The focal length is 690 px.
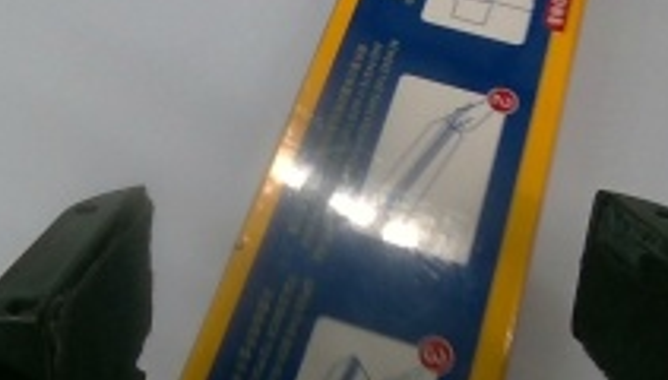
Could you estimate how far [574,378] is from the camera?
17.3 cm

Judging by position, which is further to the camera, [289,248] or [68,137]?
[68,137]

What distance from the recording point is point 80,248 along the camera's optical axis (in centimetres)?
7.8

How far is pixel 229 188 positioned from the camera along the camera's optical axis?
0.191 metres

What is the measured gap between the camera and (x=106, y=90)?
0.204m

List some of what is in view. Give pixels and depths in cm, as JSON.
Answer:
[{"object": "box", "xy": [387, 254], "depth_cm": 12.7}]

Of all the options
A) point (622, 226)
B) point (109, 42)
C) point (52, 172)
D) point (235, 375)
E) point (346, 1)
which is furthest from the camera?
point (109, 42)

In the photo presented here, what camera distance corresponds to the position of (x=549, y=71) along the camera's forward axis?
5.75 inches

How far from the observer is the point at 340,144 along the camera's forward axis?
0.449ft

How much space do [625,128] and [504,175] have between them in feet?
0.292

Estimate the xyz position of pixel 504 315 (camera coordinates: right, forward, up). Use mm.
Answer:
(30, 122, -22)

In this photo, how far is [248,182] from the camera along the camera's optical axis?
0.192 metres

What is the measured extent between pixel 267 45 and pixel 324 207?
9.7cm

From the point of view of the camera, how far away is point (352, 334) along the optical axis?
120 millimetres

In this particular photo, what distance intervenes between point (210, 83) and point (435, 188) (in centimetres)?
9.8

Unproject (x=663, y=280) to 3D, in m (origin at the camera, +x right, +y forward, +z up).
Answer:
(0.038, 0.081, -0.010)

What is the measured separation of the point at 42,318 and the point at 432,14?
0.112 m

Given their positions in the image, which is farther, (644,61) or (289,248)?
(644,61)
